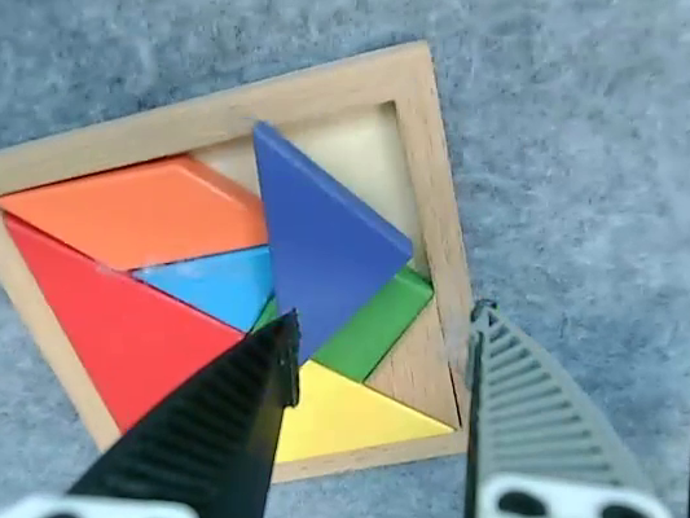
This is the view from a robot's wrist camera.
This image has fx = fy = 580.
Guess how far the red triangle located at (114, 328) is from the lens.
About 0.159 m from the camera.
Distance of the point at (518, 88) relative to the blue triangle located at (322, 245)?
Somewhere around 0.059 m.
whether the yellow triangle located at (347, 413) is farther from the viewer than the point at (663, 172)
yes
I want to know how far the blue triangle located at (322, 245) is from the camera.
0.140 m from the camera.
Tell me how far into the scene the point at (518, 88) sits, measured from the camera.
0.137 m.
How far is the red triangle located at (114, 328) to the yellow triangle located at (347, 413)?
Looks like 0.070 m.
Tell which is farther away: the point at (105, 376) or the point at (333, 266).
The point at (105, 376) is farther.
Is the gap between the camera and the point at (451, 162) smaller than 0.08 m?
no
